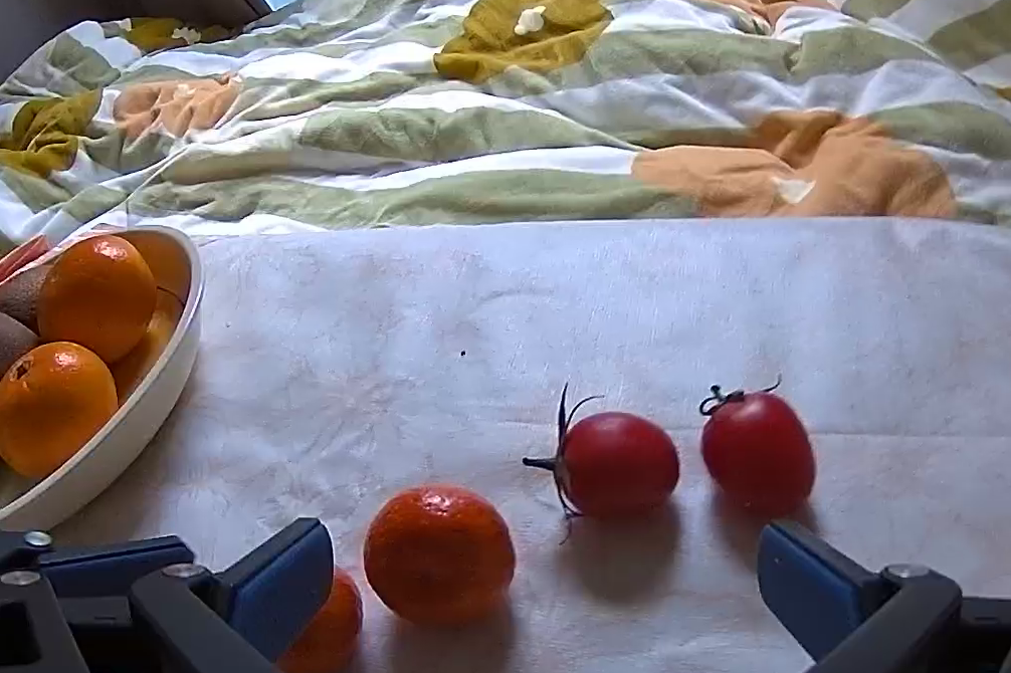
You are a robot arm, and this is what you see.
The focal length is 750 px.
Tell me how wide the mandarin at pixel (436,556) is. Roughly is fine.
Answer: Approximately 4 centimeters
Which has more distance from the camera: the white cloth at pixel (978,384) or the mandarin at pixel (436,556)?
Answer: The white cloth
Now find how far the mandarin at pixel (436,556) is from the white cloth at pixel (978,384). Roughly is fine.
Answer: Approximately 18 centimeters
